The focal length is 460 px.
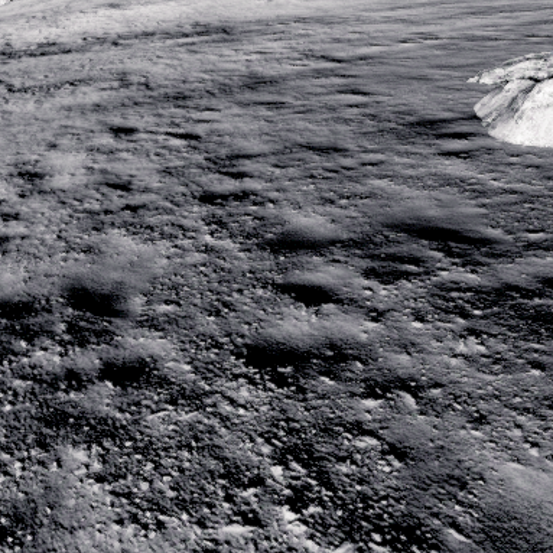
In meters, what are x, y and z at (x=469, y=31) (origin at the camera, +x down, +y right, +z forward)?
(-9.45, 7.26, 18.58)

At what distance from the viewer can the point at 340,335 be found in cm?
420

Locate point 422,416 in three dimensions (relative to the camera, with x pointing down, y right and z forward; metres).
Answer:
(0.94, 0.96, 3.37)

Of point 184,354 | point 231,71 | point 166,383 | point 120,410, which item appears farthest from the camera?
point 231,71

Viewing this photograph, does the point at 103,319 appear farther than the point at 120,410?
Yes

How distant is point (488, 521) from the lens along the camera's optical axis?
8.96 ft

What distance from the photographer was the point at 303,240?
5.95m

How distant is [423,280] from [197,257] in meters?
2.63

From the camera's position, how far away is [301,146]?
943cm

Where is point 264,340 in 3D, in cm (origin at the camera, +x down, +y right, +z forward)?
(56, -13, 422)

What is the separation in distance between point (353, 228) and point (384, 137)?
4.03 m

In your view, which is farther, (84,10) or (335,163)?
(84,10)

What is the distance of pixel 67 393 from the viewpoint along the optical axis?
3770 millimetres

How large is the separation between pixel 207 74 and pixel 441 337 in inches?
613

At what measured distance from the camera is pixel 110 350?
13.9 feet

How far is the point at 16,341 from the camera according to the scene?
14.7 ft

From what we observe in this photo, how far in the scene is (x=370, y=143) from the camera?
30.0ft

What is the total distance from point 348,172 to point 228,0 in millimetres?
37059

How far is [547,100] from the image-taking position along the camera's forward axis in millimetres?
7951

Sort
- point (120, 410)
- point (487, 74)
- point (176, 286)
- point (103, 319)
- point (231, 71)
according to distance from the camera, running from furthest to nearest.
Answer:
point (231, 71) > point (487, 74) > point (176, 286) > point (103, 319) > point (120, 410)

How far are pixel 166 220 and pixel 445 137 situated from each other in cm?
544

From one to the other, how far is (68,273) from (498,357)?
4804mm

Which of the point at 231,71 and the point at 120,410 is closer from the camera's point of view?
the point at 120,410
